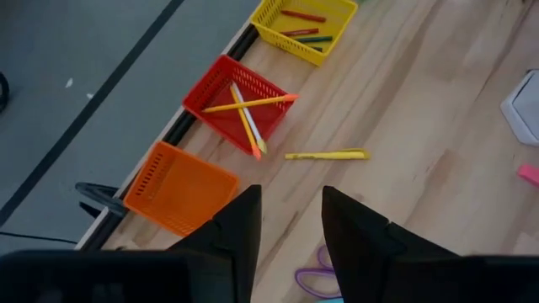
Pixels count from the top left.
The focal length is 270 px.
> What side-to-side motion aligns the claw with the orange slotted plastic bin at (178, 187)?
Left 168 mm.
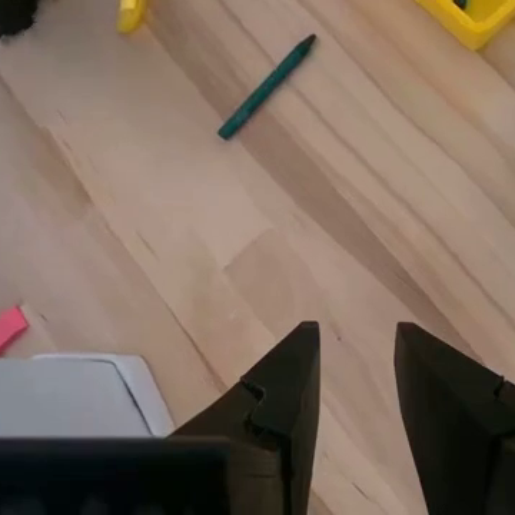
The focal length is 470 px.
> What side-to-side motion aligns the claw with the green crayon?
Left 43 mm.
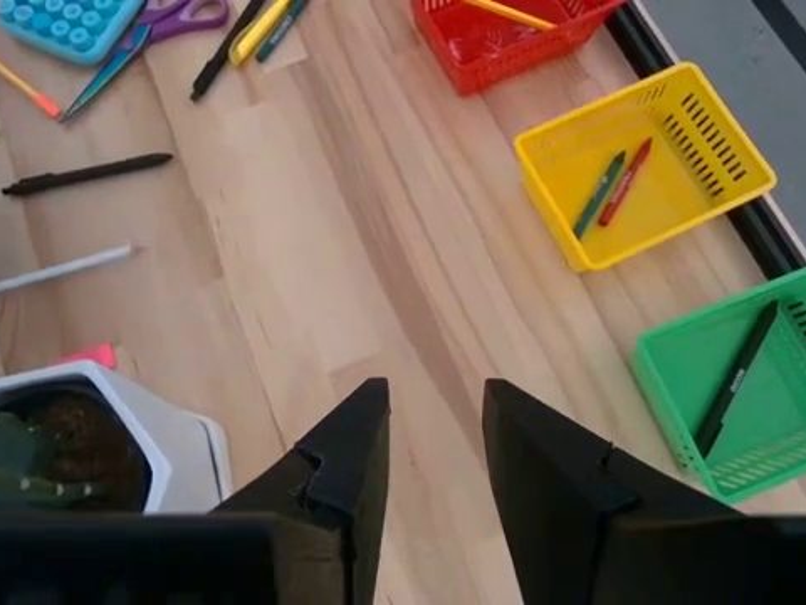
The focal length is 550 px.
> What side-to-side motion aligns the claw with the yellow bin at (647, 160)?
Right 198 mm.
